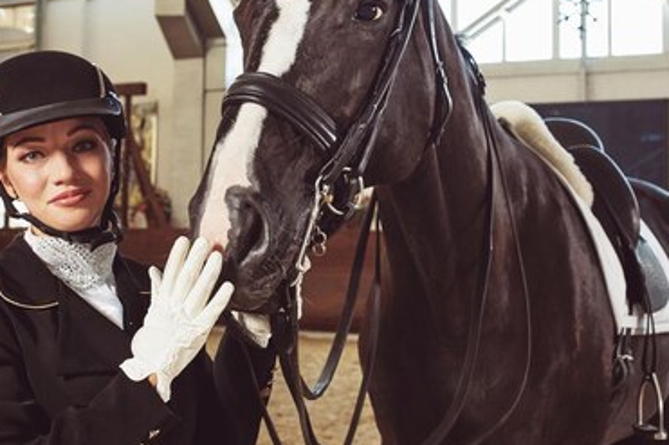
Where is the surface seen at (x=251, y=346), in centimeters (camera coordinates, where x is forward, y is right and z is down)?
(136, -12, 18)

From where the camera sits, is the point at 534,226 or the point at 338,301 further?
the point at 338,301

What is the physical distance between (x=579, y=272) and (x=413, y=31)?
2.39ft

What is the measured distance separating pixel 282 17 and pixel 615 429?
4.57 feet

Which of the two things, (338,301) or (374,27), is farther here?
(338,301)

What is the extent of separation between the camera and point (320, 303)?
926 cm

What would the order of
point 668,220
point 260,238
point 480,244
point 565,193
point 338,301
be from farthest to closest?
point 338,301, point 668,220, point 565,193, point 480,244, point 260,238

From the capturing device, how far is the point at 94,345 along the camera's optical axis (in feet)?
4.09

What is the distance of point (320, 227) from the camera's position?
4.11 ft

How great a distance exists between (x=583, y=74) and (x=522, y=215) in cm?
1009

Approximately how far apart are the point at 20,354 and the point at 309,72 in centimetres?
53

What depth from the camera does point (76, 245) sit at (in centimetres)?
129

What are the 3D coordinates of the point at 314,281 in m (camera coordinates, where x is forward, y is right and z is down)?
(9.14, -0.20, 0.59)

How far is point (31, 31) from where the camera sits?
15134mm

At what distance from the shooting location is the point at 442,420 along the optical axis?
65.1 inches

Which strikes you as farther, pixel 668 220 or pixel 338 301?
pixel 338 301

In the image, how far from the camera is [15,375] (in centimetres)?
117

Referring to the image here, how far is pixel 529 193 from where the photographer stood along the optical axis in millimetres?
1858

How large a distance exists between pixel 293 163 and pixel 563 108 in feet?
34.7

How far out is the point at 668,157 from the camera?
1086 centimetres

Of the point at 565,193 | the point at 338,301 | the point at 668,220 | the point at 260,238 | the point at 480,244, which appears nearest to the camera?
the point at 260,238

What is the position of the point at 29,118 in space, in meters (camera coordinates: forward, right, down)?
(1.20, -0.40, -0.14)

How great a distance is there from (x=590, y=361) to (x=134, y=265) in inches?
37.1
